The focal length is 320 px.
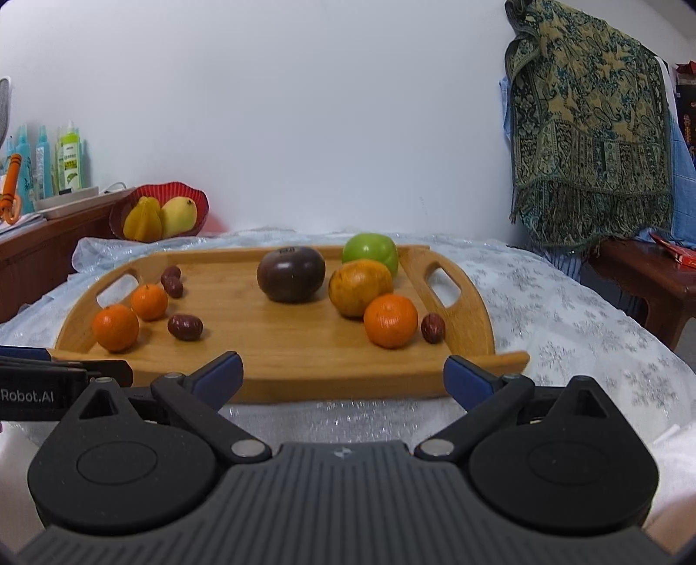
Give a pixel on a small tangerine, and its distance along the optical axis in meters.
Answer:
(390, 320), 0.223 meters

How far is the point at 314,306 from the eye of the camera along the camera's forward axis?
0.969ft

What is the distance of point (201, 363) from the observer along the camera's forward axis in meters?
0.213

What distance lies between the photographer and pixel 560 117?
0.515 m

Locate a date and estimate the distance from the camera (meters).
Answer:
(433, 328), 0.231 meters

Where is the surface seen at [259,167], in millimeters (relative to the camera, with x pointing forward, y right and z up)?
(694, -197, 254)

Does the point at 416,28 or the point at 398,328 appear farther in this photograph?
the point at 416,28

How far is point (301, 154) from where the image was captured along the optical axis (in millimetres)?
685

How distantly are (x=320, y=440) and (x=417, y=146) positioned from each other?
66.7 centimetres

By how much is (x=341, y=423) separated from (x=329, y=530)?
5.91 inches

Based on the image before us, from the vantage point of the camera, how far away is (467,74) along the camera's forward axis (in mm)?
610

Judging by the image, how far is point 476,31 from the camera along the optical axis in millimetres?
565

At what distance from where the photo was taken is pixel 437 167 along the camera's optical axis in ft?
2.276

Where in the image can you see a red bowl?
(171, 191)

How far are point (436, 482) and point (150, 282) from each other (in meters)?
0.382

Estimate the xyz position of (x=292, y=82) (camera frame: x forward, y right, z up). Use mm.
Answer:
(625, -117, 438)

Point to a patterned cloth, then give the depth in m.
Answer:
[587,131], 0.543 m

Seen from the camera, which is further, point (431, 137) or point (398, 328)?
point (431, 137)

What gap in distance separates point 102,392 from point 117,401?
0.011 meters

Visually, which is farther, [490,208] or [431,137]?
[490,208]

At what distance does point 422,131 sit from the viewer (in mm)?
665

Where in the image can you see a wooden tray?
[305,361]

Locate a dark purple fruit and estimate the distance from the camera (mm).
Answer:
[290,274], 284 mm
